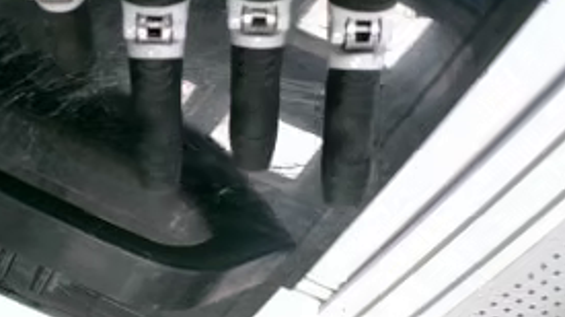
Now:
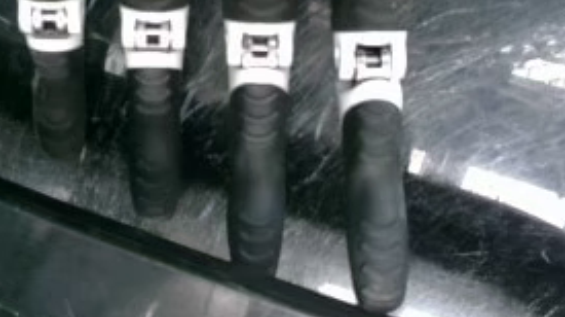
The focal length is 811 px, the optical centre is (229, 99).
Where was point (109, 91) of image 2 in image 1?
out of view
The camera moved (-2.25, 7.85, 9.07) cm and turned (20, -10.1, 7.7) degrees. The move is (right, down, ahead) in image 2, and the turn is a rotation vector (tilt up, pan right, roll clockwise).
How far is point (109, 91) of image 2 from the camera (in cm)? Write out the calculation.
Same point in image 1: out of view, so can't triangulate
Estimated depth ≈ 15.8 cm
